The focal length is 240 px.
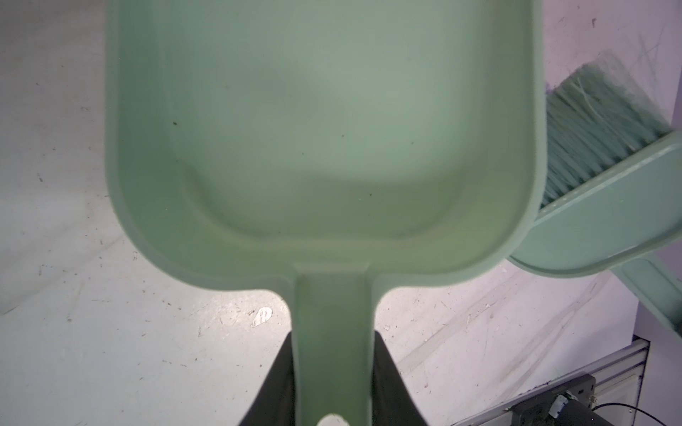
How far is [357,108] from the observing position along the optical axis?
9.6 centimetres

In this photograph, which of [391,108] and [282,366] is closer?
[282,366]

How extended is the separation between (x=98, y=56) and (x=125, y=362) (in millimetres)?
189

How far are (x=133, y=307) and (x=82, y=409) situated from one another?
0.071m

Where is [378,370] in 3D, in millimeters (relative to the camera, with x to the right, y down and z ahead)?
(13, 46, 74)

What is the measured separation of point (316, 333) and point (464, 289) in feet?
0.878

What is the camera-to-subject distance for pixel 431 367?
277 mm

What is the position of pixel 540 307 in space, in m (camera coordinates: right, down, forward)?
(0.294, 0.131, 0.342)

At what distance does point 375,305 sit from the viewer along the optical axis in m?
0.074

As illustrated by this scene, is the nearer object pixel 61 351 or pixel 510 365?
pixel 61 351

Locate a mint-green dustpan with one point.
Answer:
[320,129]

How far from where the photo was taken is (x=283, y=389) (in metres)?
0.068

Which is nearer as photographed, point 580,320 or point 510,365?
point 510,365

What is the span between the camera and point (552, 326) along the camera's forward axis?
36.0cm

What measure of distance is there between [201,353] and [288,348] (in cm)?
15.0

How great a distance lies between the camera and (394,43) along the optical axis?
92 mm

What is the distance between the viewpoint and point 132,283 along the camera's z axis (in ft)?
0.540

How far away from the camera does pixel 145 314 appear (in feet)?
0.557
